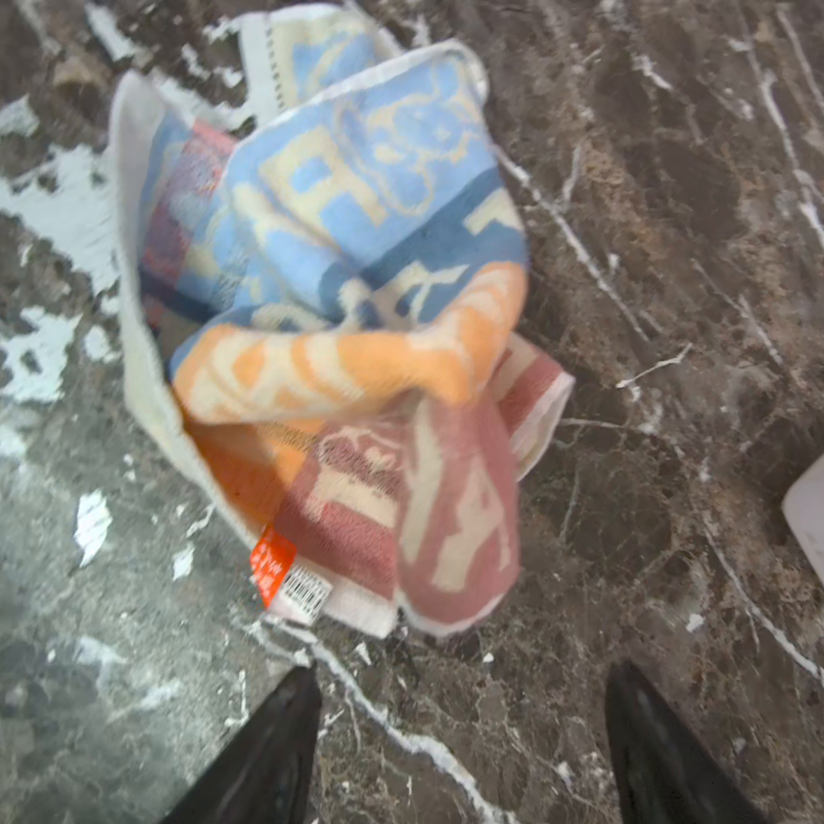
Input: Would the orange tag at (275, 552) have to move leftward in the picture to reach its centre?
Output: no
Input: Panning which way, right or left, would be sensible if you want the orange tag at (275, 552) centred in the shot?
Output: left
